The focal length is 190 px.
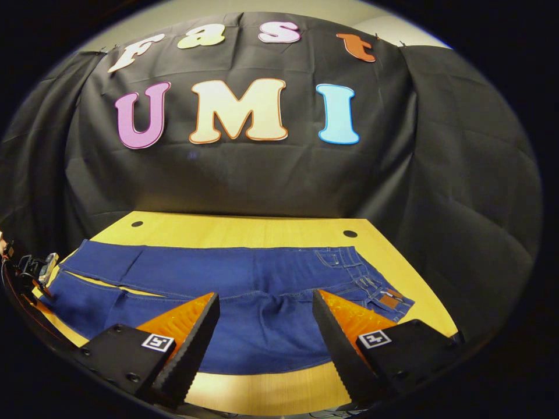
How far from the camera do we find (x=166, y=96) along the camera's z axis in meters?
0.485

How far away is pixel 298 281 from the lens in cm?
38.1

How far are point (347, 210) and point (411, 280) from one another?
1.409 ft

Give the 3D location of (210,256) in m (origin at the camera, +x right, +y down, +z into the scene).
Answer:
(-0.176, 0.138, 0.444)

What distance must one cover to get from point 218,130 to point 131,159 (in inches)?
15.44

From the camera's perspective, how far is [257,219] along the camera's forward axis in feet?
2.282

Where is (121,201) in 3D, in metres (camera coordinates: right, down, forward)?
(-0.704, -0.047, 0.621)

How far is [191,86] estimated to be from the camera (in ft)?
1.596

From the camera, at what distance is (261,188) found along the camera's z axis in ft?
2.221

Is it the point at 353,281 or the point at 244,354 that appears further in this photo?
the point at 353,281

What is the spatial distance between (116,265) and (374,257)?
738mm

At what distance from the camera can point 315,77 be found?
538 millimetres

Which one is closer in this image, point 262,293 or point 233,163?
point 262,293

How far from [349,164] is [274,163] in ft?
0.957

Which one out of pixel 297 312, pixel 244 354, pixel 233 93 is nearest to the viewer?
pixel 244 354

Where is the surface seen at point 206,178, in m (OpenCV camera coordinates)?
(-0.266, -0.131, 0.641)

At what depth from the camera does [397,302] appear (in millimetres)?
301

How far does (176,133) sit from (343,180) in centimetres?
66.6

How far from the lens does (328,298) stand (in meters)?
0.130

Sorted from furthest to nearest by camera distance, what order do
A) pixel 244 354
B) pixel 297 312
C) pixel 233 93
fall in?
pixel 233 93
pixel 297 312
pixel 244 354

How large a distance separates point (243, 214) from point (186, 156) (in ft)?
1.088

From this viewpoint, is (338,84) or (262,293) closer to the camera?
(262,293)

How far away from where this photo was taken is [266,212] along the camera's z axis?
28.26 inches
